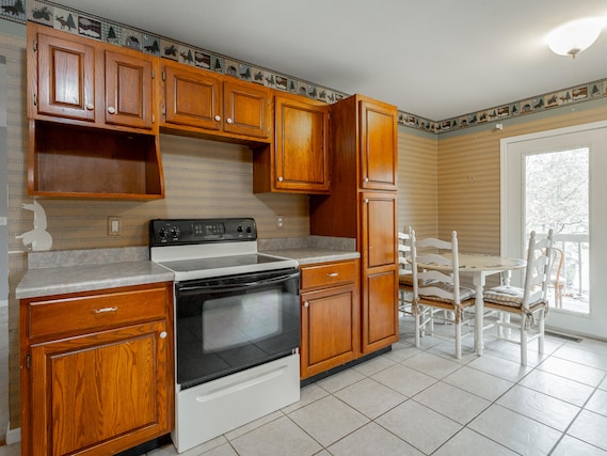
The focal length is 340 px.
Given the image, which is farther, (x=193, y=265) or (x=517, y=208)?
(x=517, y=208)

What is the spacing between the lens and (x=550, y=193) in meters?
3.53

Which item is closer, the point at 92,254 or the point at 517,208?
the point at 92,254

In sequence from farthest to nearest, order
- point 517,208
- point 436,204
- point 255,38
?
point 436,204
point 517,208
point 255,38

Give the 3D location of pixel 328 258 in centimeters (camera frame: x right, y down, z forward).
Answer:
(19, 23, 252)

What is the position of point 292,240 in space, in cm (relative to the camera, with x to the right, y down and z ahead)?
(-9, 12, 312)

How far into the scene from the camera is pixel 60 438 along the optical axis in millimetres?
1585

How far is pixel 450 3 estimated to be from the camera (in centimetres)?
205

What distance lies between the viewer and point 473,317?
3.48m

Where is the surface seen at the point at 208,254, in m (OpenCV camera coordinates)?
(-0.71, 0.20, 2.56)

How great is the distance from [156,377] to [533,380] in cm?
260

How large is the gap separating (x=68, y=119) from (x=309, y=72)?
193cm

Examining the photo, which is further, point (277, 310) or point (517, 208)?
point (517, 208)

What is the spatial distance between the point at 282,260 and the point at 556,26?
246 centimetres

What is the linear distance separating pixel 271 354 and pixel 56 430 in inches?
43.4

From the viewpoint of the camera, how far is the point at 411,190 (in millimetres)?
4303

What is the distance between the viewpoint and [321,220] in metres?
3.10

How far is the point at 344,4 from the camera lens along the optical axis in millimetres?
2086

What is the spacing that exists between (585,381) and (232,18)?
141 inches

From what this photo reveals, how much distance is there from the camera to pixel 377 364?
2.82 metres

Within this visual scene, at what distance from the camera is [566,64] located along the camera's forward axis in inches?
113

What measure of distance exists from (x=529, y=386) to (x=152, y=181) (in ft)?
9.90

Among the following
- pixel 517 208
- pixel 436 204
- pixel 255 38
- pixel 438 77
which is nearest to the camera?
pixel 255 38
